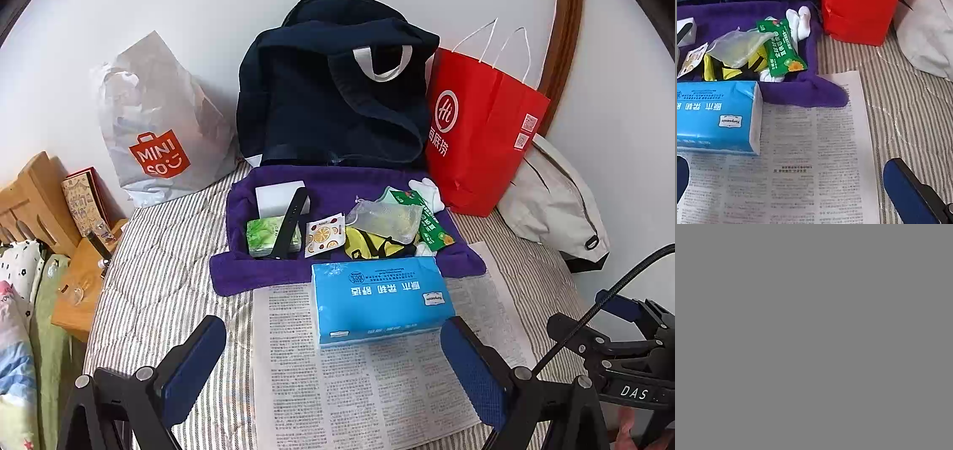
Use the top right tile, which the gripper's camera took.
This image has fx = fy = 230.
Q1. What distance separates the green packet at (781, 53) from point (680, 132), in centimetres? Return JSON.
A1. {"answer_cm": 18.2}

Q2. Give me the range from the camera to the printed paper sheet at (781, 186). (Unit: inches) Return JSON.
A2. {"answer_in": 10.7}

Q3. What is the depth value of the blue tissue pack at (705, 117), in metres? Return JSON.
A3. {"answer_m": 0.248}

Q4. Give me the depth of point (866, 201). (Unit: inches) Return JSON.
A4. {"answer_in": 10.4}

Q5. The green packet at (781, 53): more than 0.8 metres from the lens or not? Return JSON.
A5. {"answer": false}

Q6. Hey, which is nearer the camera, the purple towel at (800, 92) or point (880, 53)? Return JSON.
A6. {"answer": "purple towel at (800, 92)"}

